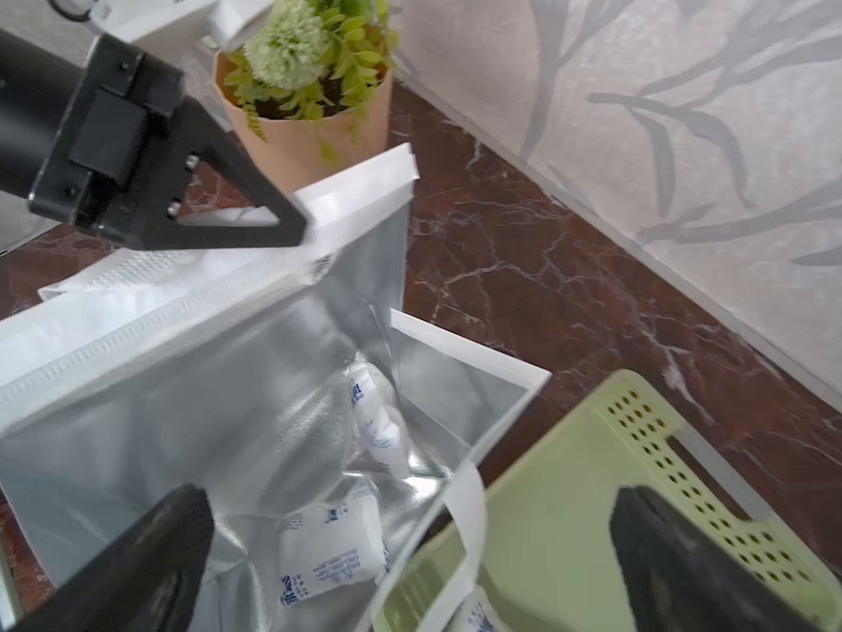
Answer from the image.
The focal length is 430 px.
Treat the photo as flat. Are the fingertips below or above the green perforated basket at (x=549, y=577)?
Above.
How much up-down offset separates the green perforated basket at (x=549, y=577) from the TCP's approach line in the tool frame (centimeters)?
32.4 cm down.
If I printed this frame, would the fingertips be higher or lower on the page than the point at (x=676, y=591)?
Higher.
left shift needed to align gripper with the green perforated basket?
No.
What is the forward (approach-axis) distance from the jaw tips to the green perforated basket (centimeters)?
16.4 cm.
